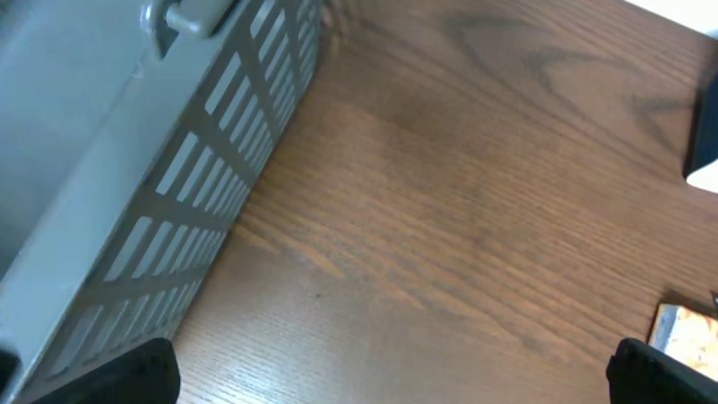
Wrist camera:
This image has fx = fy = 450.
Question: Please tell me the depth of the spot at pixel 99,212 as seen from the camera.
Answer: 13.8 centimetres

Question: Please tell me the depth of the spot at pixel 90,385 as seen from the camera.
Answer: 7.7 centimetres

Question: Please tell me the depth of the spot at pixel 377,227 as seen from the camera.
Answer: 38.5 centimetres

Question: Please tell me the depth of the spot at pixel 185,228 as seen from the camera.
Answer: 22.7 centimetres

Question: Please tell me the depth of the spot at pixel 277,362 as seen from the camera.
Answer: 36.6 centimetres

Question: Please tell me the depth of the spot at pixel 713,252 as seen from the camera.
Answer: 38.9 centimetres

